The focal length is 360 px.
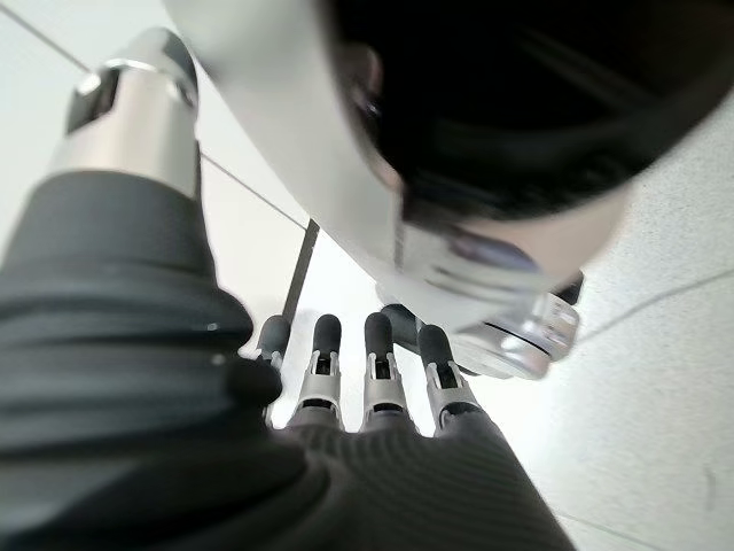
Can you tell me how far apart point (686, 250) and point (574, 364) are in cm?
20.9

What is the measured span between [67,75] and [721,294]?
2.325ft

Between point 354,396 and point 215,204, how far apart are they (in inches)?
13.48

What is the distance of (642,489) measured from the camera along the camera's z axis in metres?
0.43

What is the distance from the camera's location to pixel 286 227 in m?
0.49

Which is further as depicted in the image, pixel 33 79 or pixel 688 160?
pixel 688 160

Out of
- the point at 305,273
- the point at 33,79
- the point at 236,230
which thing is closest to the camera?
the point at 33,79

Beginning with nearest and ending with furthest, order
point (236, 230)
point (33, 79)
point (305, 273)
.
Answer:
point (33, 79) < point (236, 230) < point (305, 273)

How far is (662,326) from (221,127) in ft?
1.89

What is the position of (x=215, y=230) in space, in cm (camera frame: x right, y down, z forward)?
(-13.2, -2.8, 37.4)

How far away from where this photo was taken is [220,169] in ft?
1.21

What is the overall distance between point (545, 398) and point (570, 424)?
39 mm

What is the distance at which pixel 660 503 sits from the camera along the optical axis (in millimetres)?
426

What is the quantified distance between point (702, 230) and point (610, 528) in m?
0.39

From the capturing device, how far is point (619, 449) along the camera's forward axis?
0.45 meters

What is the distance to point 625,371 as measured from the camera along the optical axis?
0.46m

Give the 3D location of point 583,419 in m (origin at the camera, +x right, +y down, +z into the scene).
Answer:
(0.304, 0.204, 0.461)

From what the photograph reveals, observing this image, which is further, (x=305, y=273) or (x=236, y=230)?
(x=305, y=273)

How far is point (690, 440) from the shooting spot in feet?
1.41

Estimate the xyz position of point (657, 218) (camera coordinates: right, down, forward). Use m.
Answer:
(0.427, -0.052, 0.492)

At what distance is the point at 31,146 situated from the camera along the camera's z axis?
0.22 metres

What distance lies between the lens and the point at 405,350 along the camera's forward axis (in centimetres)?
55.4

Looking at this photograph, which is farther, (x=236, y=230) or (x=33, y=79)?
(x=236, y=230)
